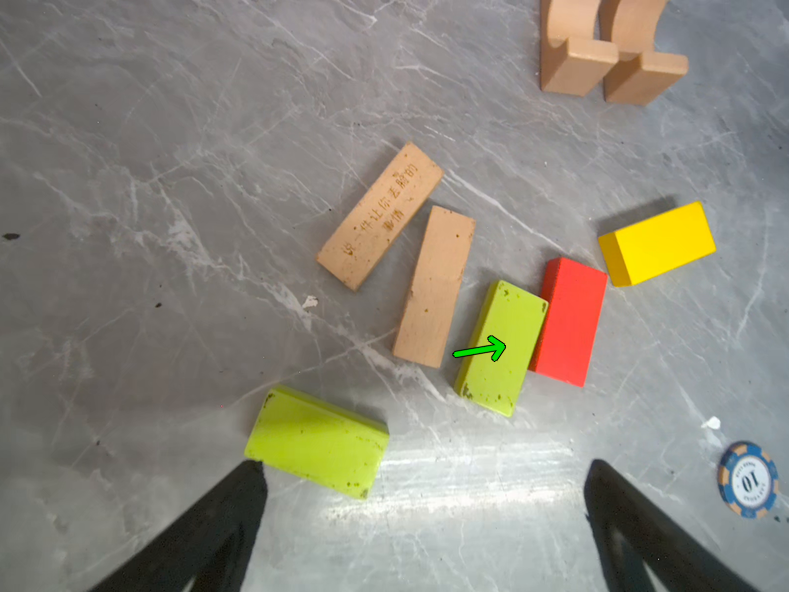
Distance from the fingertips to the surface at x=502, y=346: 9.0 centimeters.
